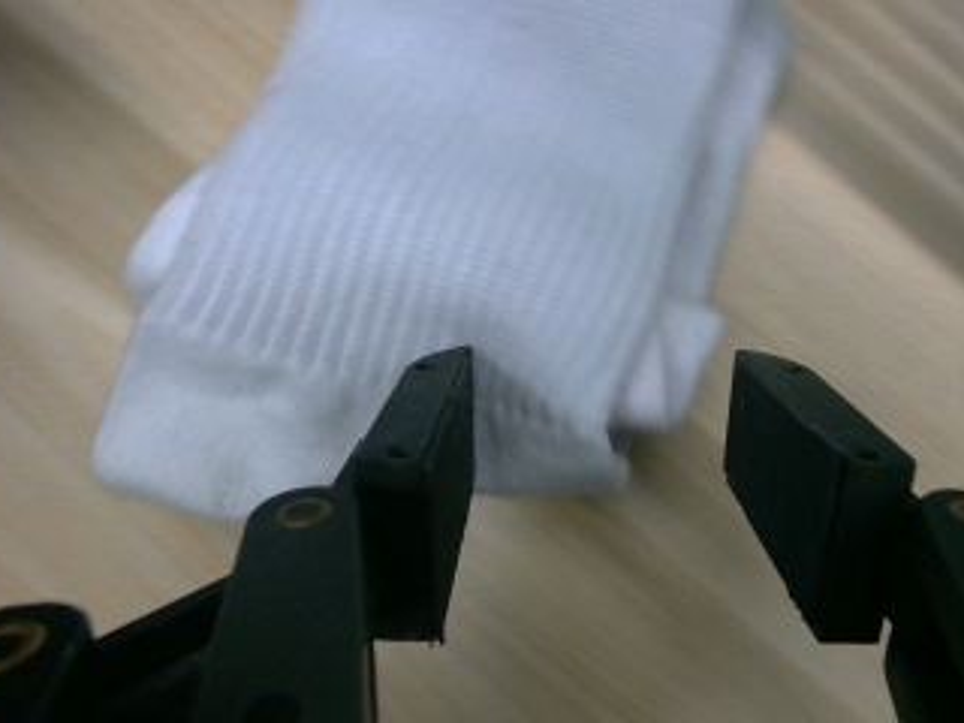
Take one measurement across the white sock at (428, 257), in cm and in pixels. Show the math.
Actual size ≈ 9.9 cm
Edge pixels: (134, 257), (715, 257)
Apparent size = 715 − 134 = 581 px
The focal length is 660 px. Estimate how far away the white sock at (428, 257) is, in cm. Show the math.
Distance from the camera = focal length × actual size ÷ apparent size = 660 × 9.9 ÷ 581 = 11.2 cm
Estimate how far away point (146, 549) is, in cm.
13.8
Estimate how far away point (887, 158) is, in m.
0.129
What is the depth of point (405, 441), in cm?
6.9
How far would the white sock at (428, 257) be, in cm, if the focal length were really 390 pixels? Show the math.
Distance from the camera = focal length × actual size ÷ apparent size = 390 × 9.9 ÷ 581 = 6.6 cm
